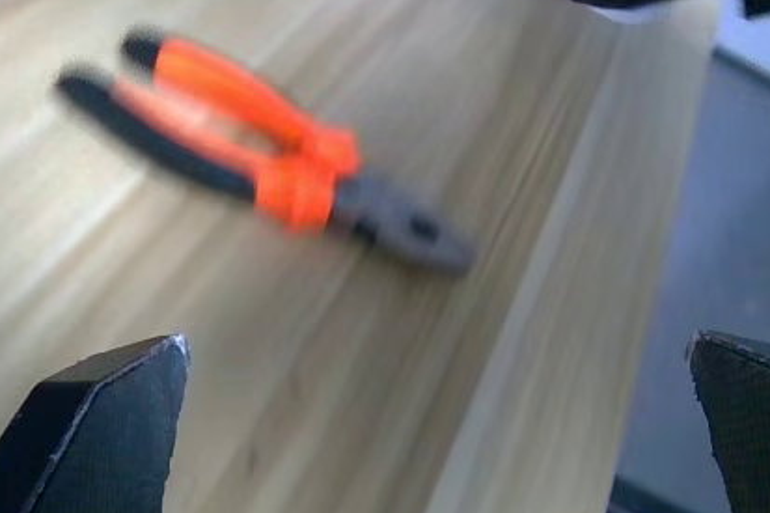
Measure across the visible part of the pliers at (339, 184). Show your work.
Real size ≈ 15.1 cm
Opposite edges: (124, 77), (474, 252)
Size in pixels = √((474 - 124)² + (252 - 77)²) = 391 px
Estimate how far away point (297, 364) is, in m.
0.236
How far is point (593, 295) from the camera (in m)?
0.290
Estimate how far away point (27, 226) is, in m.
0.235
